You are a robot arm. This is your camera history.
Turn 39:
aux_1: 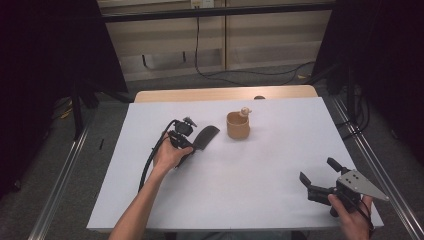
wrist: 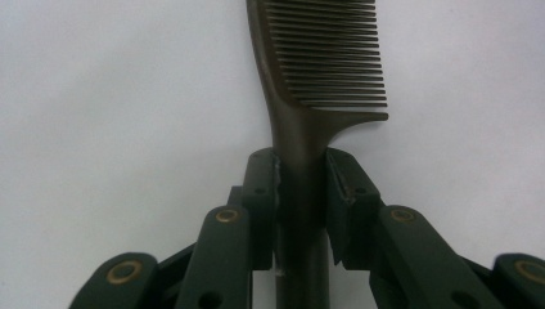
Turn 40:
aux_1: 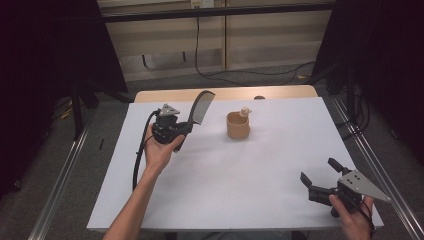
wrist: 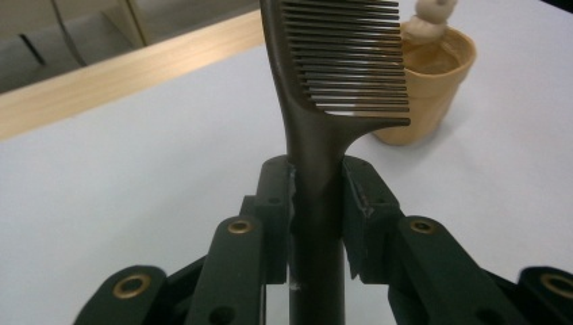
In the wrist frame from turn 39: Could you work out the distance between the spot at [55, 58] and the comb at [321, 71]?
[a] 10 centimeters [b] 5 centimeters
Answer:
a
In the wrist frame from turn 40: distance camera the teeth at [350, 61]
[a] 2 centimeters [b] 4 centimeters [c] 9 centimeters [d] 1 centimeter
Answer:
c
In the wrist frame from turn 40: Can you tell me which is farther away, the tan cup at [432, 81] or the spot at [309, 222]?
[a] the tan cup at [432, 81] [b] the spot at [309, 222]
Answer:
a
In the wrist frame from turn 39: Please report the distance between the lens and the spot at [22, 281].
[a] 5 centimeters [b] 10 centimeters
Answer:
b
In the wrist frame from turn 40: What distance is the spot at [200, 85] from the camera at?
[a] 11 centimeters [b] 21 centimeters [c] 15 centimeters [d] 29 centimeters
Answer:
d
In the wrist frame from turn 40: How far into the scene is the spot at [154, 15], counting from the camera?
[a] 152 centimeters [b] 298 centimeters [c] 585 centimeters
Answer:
a
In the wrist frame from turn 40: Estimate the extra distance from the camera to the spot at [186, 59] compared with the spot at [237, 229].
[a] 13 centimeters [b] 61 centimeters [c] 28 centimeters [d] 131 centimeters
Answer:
c
